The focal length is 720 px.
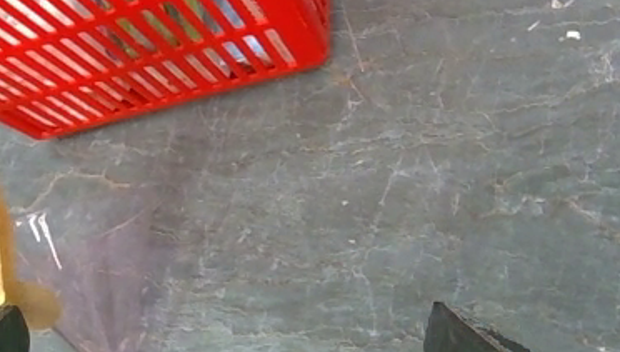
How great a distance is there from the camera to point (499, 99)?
421mm

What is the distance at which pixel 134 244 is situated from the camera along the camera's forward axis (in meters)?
0.483

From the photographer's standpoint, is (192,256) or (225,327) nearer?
(225,327)

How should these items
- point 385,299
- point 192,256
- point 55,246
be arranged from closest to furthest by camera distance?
point 385,299, point 192,256, point 55,246

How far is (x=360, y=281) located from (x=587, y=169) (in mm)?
129

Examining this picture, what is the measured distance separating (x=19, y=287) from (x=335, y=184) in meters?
0.307

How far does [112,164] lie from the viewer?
20.75 inches

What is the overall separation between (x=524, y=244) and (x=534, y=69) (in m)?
0.106

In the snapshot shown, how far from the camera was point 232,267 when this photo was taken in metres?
0.441

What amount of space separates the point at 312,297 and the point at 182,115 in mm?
184

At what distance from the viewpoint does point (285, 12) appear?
42.4 cm

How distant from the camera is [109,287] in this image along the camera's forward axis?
0.474 metres

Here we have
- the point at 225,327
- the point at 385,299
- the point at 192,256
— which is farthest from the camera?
the point at 192,256

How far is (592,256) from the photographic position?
360 mm

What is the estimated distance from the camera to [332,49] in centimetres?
49.0

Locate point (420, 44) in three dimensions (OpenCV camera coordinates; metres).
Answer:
(0.067, -0.080, 0.462)

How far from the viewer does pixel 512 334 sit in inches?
14.04

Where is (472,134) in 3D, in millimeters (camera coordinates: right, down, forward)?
(90, -22, 418)

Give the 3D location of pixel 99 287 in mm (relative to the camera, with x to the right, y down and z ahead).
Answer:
(-145, 77, 477)

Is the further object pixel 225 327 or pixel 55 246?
pixel 55 246

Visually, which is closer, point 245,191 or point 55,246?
point 245,191

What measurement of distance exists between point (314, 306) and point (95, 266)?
17.3cm

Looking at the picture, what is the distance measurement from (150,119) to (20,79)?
98 mm
